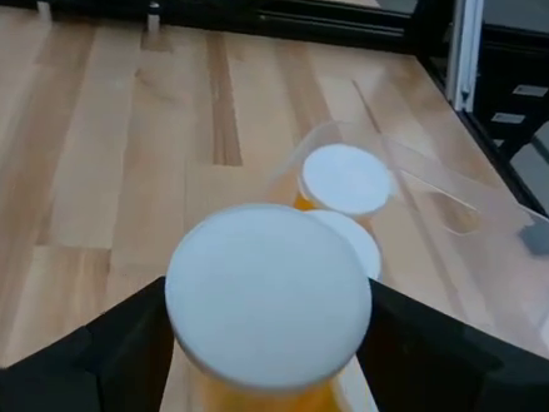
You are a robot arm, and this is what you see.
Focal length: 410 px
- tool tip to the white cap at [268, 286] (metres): 0.024
